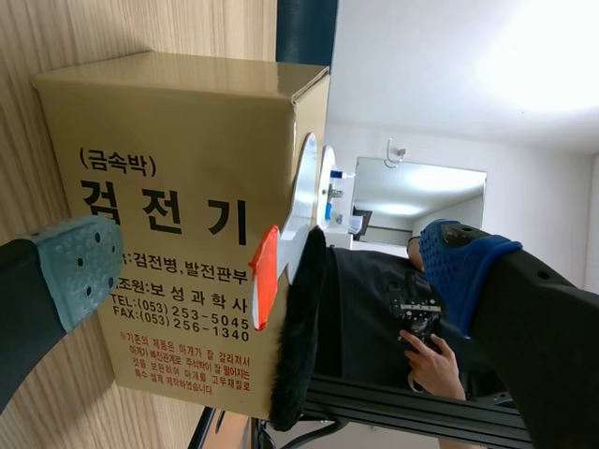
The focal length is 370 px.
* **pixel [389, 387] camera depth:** 82.7 cm.
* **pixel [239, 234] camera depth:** 15.2 cm.
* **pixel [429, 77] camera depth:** 206.2 cm.
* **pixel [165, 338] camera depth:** 19.3 cm.
